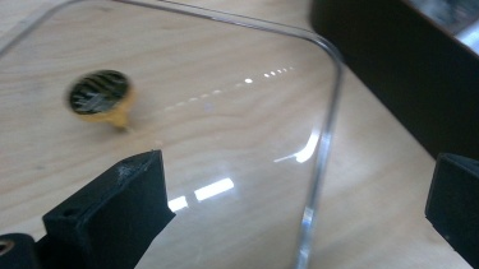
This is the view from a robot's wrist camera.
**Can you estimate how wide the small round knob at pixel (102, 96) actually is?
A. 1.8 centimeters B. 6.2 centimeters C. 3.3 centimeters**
C. 3.3 centimeters

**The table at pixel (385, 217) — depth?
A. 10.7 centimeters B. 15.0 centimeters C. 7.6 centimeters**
B. 15.0 centimeters

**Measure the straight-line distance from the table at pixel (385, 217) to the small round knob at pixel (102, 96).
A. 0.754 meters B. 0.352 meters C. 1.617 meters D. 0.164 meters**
D. 0.164 meters

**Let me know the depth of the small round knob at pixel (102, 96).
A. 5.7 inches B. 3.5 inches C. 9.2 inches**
A. 5.7 inches

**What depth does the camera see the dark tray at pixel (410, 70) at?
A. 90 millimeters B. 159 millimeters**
B. 159 millimeters

